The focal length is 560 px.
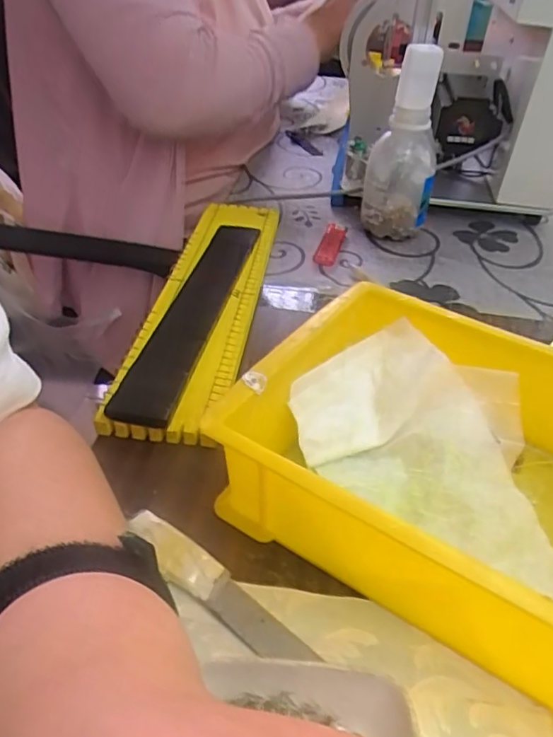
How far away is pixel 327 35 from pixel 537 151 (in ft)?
0.97

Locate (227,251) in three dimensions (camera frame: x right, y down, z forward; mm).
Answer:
(-47, -111, 529)

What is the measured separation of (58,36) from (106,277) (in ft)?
0.89

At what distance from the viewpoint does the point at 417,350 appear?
0.36m

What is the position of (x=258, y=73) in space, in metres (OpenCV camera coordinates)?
(-0.020, -0.334, 0.631)

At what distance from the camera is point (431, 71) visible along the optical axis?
1.634 ft

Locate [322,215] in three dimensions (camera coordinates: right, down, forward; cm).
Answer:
(5.3, -17.5, 63.7)

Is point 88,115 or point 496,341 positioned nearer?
point 496,341

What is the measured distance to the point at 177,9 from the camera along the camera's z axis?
532 mm

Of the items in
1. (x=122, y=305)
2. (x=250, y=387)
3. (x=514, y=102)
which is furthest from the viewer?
(x=122, y=305)

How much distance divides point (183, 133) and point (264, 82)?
109 millimetres

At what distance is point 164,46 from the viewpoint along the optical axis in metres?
0.53

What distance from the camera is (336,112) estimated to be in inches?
36.47

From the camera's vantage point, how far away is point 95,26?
55.8 cm

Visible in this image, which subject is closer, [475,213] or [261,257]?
[261,257]

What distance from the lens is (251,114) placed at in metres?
0.64

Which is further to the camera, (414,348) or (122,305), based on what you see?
(122,305)

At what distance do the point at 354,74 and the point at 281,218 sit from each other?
0.22m

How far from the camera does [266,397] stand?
30.5cm

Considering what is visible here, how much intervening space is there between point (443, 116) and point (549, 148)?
4.89 inches

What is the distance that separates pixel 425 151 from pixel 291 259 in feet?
0.55

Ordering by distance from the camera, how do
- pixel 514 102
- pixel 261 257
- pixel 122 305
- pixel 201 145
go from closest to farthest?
1. pixel 261 257
2. pixel 514 102
3. pixel 201 145
4. pixel 122 305
